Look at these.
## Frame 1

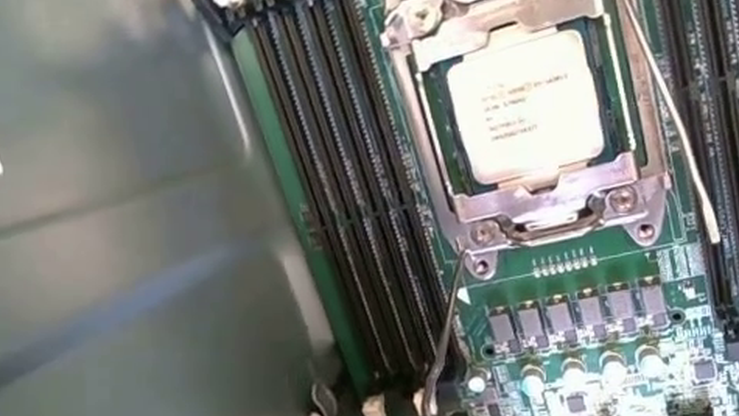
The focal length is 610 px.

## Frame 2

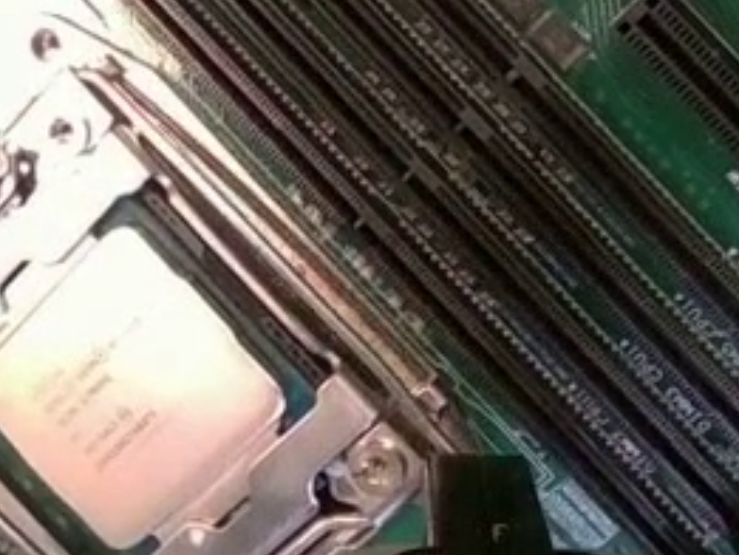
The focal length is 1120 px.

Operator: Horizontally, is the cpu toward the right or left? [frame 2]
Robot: left
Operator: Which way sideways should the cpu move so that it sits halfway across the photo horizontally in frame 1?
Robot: left
